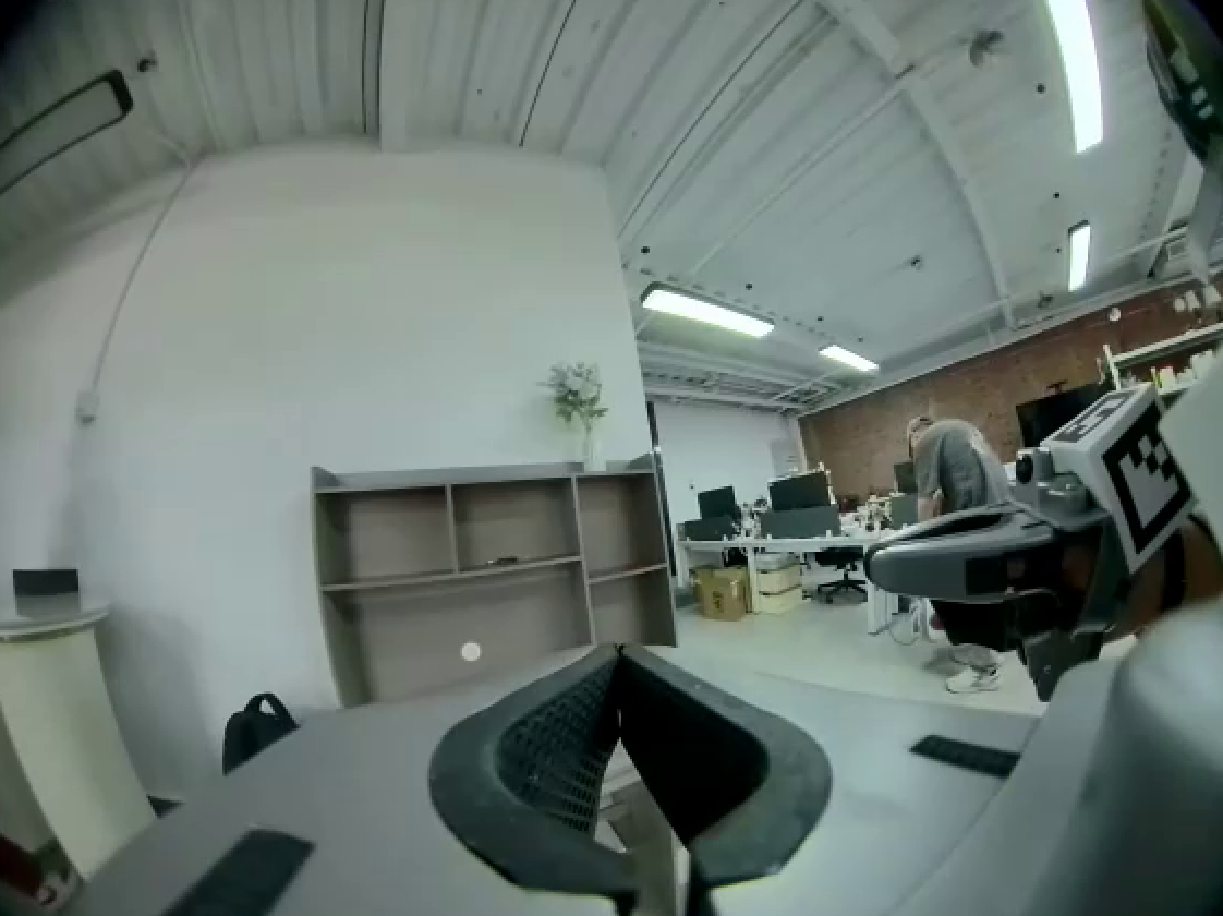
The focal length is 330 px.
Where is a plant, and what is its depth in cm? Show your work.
Position in the image: (574, 384)
Endpoints: (568, 364), (580, 422)
Apparent span = sqrt((580 - 568)^2 + (422 - 364)^2) = 59 px
Real span ≈ 16.7 cm
Distance from the camera = focal length * real span / apparent span = 330 * 16.7 / 59 = 93.4 cm
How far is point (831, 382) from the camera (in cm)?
496.9
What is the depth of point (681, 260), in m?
2.26
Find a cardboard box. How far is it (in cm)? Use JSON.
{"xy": [718, 589], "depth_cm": 366.8}
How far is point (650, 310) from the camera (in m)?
2.67
